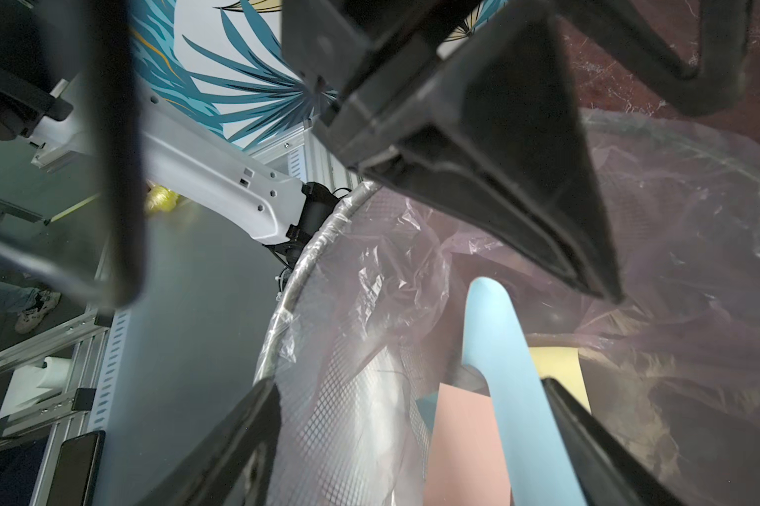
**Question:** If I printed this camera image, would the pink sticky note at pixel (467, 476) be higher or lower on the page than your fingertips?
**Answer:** In the camera image, the pink sticky note at pixel (467, 476) appears lower than the fingertips.

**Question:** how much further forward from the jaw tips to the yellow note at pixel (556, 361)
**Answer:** 12.6 cm from the fingertips.

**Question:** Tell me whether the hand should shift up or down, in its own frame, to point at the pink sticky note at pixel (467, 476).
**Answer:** You'd move down.

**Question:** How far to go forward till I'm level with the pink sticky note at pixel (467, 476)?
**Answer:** Something like 5.0 cm.

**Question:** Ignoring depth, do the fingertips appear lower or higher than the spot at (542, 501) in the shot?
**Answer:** The fingertips are higher in the shot.

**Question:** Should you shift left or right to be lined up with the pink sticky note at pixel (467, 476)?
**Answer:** Right, that's it.

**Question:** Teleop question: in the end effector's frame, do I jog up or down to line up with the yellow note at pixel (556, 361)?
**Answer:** Shift down.

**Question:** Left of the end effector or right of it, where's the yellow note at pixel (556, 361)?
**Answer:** Confirmed: right.

